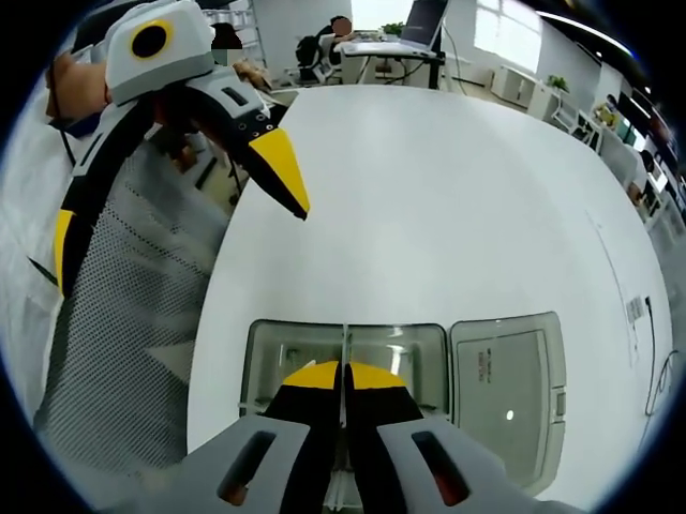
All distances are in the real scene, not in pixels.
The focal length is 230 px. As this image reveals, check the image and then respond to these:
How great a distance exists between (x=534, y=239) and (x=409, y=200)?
16.4 cm

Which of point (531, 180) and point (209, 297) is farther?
point (531, 180)

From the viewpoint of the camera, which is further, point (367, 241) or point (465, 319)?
point (367, 241)

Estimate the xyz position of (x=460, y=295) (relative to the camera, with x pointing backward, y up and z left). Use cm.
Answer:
(-17.5, -2.9, -10.0)

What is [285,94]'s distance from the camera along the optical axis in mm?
1017

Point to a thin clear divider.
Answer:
(345, 339)

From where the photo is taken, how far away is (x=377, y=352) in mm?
156

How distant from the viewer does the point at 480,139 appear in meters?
0.312

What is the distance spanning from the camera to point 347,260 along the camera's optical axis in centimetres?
20.0

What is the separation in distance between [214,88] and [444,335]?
0.685 ft

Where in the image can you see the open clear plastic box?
[288, 359]

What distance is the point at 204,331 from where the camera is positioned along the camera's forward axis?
171mm

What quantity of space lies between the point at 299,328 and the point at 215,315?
0.105 m

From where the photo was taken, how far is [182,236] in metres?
0.195

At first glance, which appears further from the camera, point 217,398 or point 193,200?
point 193,200

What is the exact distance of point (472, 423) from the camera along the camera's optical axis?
0.101 metres

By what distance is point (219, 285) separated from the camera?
19.5cm

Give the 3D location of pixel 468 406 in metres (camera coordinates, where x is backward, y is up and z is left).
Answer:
(-0.106, -0.092, -0.080)

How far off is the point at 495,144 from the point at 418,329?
1.295 ft
